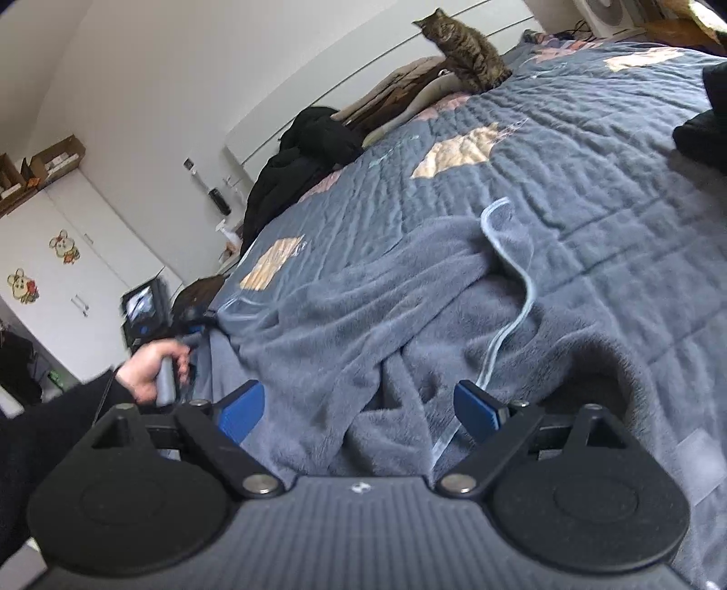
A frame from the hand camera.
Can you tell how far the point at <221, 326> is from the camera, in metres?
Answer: 0.532
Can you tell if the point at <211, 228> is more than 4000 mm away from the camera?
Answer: no
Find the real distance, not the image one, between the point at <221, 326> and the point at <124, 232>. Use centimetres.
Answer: 218.0
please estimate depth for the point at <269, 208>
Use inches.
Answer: 53.2
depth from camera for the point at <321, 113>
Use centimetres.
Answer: 125.0
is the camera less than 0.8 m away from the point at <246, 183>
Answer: no
